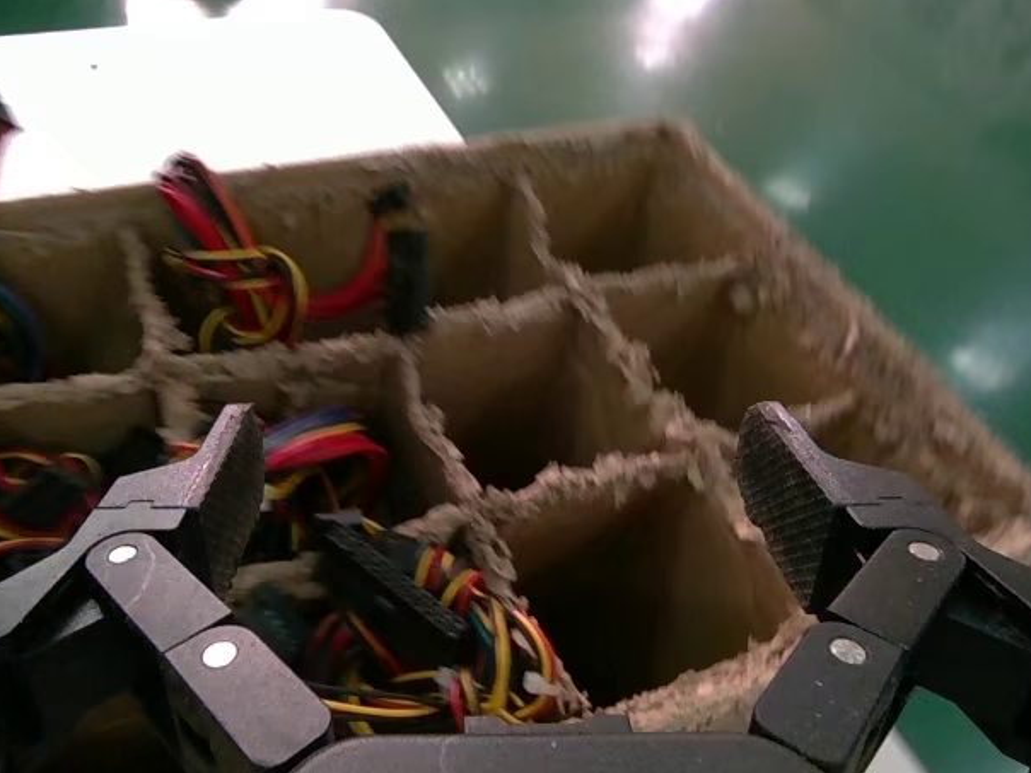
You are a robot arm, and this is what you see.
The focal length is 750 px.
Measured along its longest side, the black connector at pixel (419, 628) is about 5.4 centimeters.
